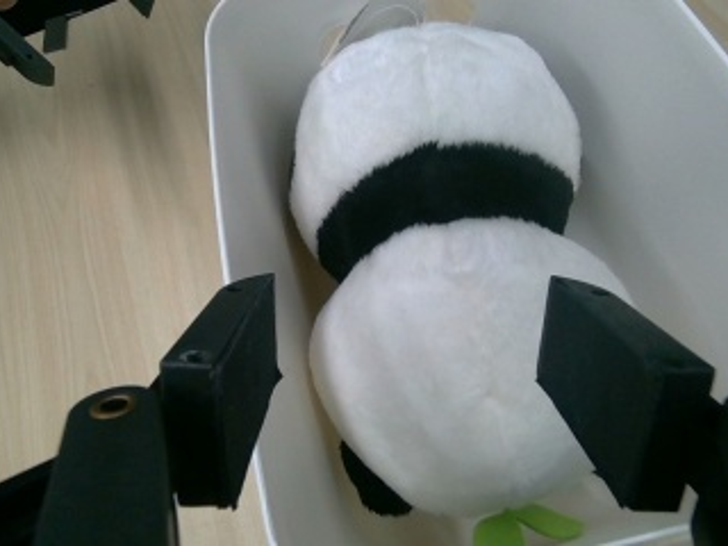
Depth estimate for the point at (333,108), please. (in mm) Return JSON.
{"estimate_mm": 221}
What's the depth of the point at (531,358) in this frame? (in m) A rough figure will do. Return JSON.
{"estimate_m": 0.17}
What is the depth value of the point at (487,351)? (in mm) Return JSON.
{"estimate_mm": 167}
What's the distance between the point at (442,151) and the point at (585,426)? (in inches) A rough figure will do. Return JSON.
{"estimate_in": 5}
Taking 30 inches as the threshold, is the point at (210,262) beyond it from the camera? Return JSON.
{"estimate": false}
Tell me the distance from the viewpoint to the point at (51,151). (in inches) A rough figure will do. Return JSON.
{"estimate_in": 16}
